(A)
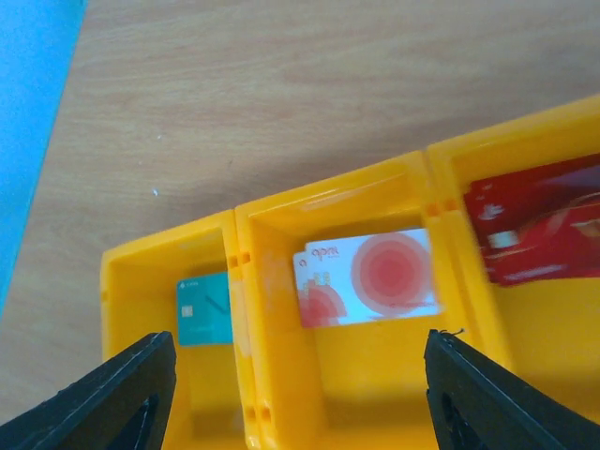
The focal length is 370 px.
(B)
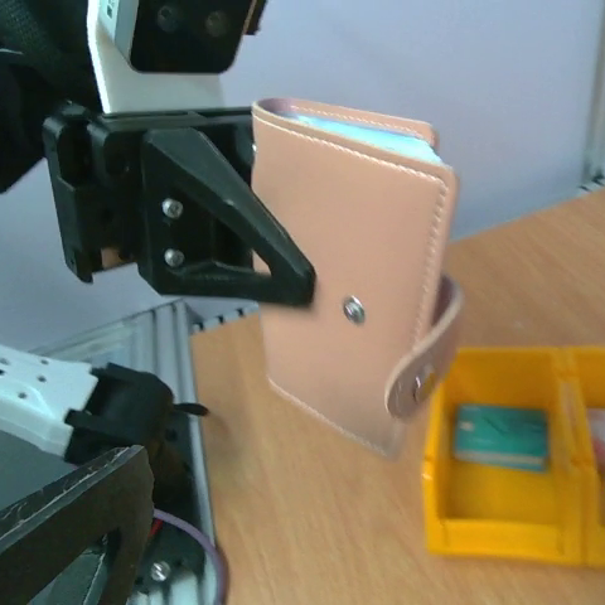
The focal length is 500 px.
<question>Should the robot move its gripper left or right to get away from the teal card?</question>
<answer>Left</answer>
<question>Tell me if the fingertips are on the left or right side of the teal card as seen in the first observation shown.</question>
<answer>Right</answer>
